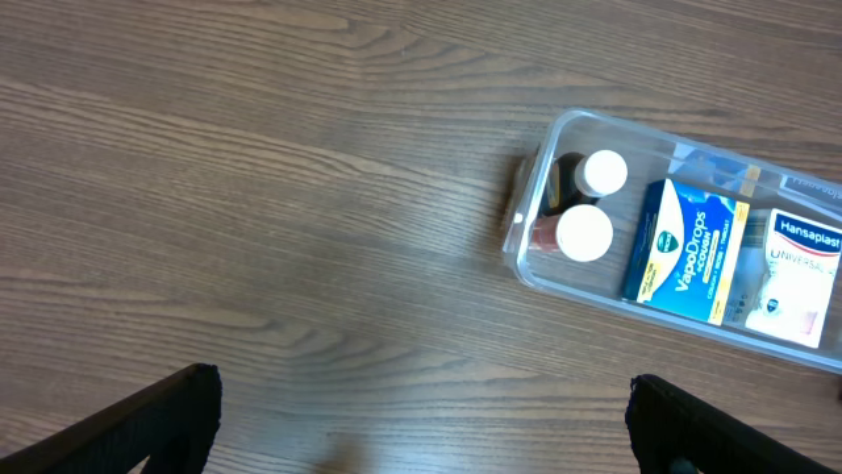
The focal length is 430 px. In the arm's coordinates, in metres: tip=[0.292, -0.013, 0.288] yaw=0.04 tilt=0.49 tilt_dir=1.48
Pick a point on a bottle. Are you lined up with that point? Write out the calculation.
Bottle: at (574, 232)
Where the gripper would land: (399, 283)
Offset right in the image ≈ 0.104 m
Offset up in the image ≈ 0.043 m
Image right, in the arm's axes = (cos(yaw), sin(yaw)) = (cos(0.04), sin(0.04)) = (0.999, 0.040)
Image up, in the arm's axes = (-sin(yaw), cos(yaw)) = (-0.040, 0.999)
Move = offset right · image right + offset up · image up = 0.104 · (0.999, 0.040) + 0.043 · (-0.040, 0.999) = (0.102, 0.047) m
Goal = tip + move = (0.292, -0.013) + (0.102, 0.047) = (0.394, 0.034) m
Length of the move = √(0.102² + 0.047²) = 0.112 m
Lined up (within 0.02 m)? 0.112 ≥ 0.02, so no
